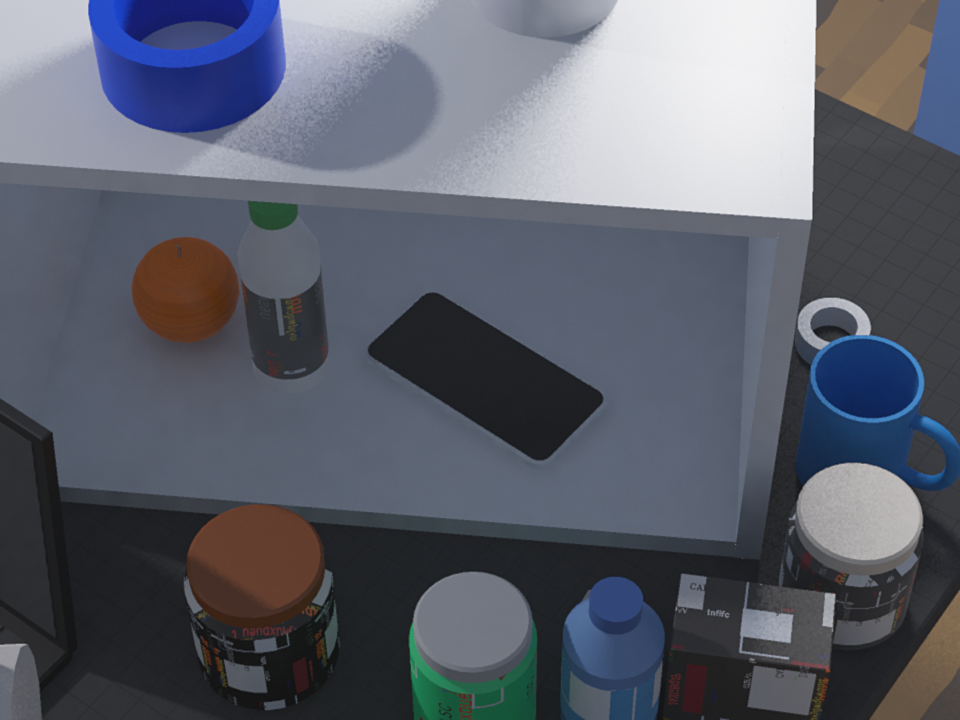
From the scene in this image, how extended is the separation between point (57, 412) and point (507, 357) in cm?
29.8

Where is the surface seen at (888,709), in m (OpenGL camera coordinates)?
(0.386, -0.330, -2.124)

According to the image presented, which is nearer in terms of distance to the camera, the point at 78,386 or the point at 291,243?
the point at 291,243

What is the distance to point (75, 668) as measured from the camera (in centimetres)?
136.8

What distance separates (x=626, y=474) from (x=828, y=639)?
8.38 inches

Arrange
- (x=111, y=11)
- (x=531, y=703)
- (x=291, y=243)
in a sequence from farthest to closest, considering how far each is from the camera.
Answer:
(x=291, y=243), (x=531, y=703), (x=111, y=11)

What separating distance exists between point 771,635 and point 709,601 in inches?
1.61

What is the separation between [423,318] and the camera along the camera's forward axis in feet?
4.960

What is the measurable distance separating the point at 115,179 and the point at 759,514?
447 mm

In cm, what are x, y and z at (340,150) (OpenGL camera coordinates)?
(-7.5, 11.3, -121.0)

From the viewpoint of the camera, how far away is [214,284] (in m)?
1.471

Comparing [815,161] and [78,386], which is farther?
[815,161]

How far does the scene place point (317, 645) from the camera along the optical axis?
131.7 cm

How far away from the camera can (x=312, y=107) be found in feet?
4.040

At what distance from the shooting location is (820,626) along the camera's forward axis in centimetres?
127.7

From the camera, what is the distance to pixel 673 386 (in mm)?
1483

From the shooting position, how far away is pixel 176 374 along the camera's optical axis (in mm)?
1493
